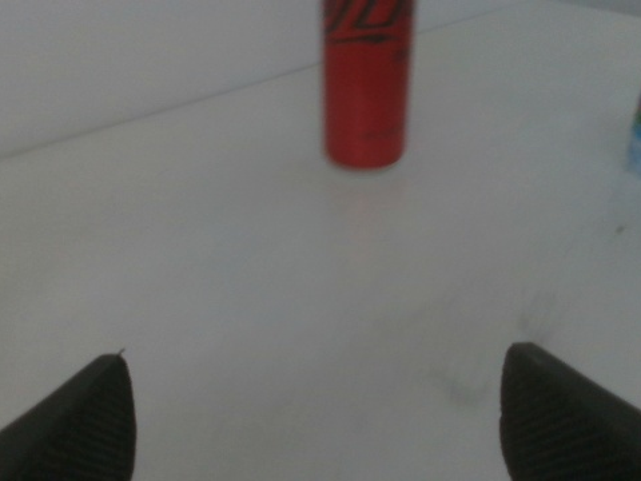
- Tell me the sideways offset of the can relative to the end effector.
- Right 4.0 cm
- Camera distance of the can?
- 36.2 cm
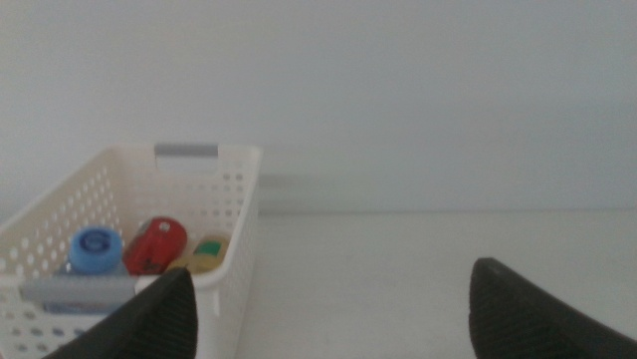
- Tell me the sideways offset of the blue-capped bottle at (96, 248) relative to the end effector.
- Left 15.2 cm
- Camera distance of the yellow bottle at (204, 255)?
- 46.5 cm
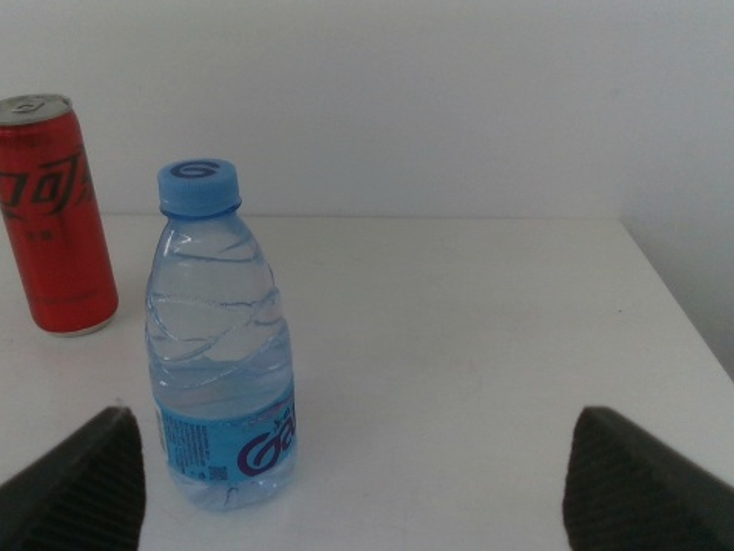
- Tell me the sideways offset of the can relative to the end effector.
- Left 17.2 cm
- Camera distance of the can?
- 43.1 cm
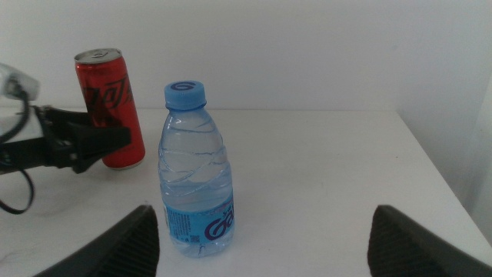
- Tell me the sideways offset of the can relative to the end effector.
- Left 17.2 cm
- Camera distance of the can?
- 42.9 cm
